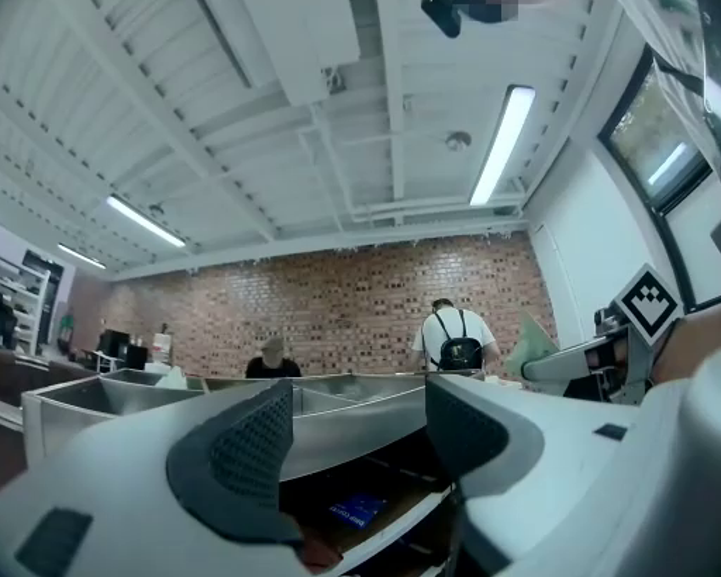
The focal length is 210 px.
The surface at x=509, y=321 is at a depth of 7.1 feet.
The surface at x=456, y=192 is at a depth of 7.8 feet.
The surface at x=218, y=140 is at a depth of 5.0 feet.
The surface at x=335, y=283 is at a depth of 8.6 feet.
